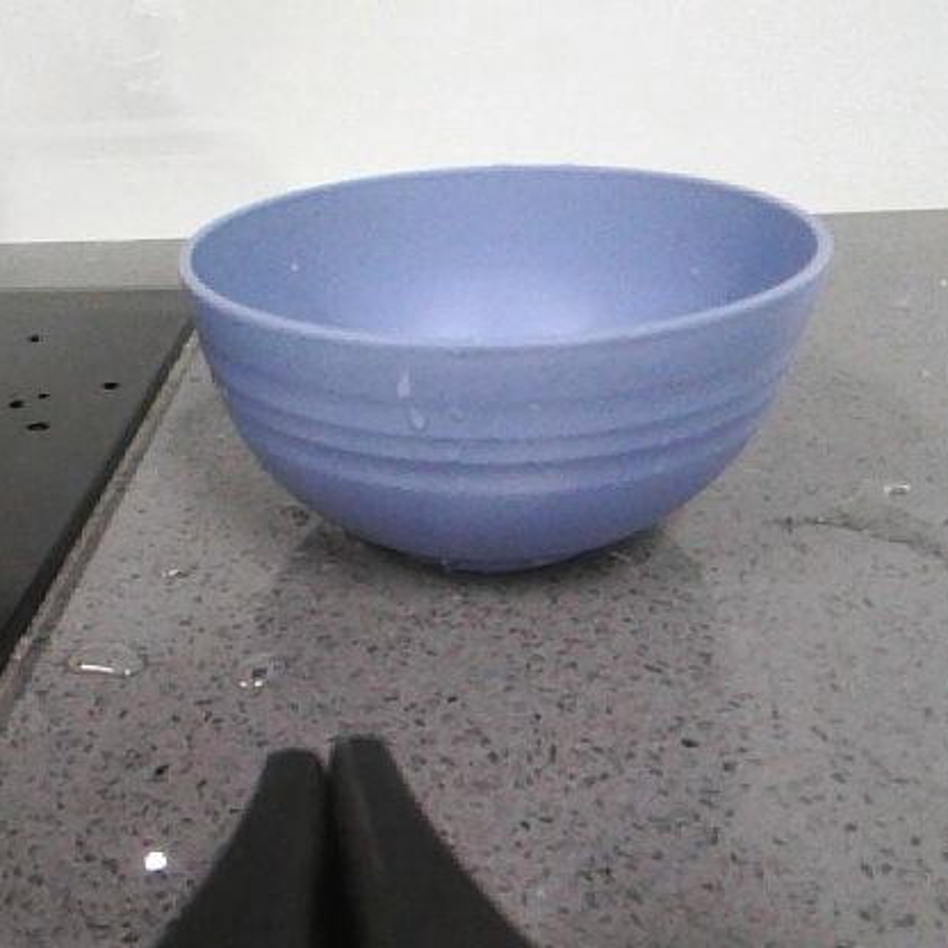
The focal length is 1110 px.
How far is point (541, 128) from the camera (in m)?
0.552
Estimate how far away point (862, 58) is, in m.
0.541
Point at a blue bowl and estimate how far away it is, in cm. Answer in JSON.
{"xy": [509, 363], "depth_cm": 20.2}
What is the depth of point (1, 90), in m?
0.538
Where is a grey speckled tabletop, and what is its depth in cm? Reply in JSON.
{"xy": [689, 775], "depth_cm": 20.8}
